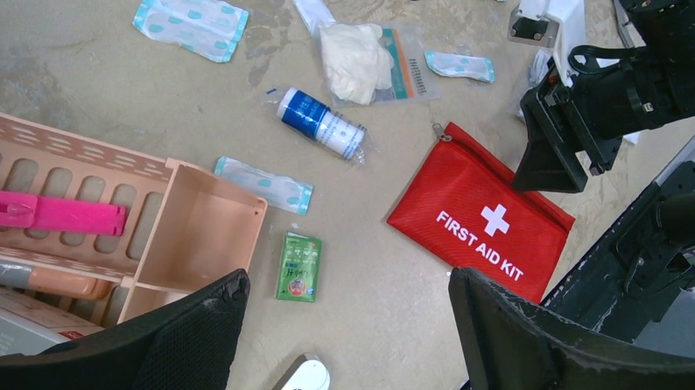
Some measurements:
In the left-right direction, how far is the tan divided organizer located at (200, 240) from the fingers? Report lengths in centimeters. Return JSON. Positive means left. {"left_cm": 14.5}
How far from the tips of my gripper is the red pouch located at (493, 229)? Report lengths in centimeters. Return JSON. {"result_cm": 28.1}
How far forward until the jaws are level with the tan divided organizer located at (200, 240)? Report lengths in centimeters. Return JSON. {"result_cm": 12.0}
